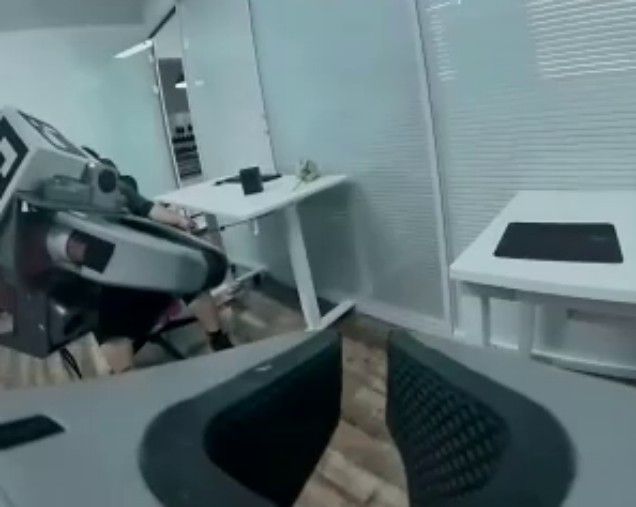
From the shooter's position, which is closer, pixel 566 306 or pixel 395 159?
pixel 566 306

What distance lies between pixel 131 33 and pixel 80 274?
4452 millimetres

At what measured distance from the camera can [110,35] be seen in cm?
296.7

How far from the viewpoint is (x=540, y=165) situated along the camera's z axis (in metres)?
0.933

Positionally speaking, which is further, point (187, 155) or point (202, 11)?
point (187, 155)

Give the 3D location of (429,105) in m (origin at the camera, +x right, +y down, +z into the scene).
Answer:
(0.444, -0.586, 1.150)

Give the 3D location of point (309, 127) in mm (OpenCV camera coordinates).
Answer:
(-62, -704, 1732)

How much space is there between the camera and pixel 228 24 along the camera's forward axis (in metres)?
1.969

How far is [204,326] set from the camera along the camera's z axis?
179.3cm

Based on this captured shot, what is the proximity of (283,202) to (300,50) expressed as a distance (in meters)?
0.896

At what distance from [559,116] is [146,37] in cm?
441.6

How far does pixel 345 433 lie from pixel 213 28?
108.68 inches

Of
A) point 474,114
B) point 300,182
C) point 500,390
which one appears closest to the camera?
point 500,390

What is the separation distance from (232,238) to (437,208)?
2.083m

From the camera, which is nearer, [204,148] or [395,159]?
[395,159]

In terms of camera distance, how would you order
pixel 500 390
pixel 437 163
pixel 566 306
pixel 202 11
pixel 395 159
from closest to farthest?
1. pixel 500 390
2. pixel 566 306
3. pixel 437 163
4. pixel 395 159
5. pixel 202 11

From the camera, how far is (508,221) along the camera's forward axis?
79.6 cm

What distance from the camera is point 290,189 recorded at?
1.586 meters

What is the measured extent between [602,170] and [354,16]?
4.082 ft

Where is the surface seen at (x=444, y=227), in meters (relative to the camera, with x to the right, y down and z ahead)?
(0.544, -0.097, 1.333)

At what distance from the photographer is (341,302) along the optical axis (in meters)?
2.061

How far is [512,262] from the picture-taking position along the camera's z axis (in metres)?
0.615

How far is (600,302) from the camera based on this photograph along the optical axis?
47.0 centimetres
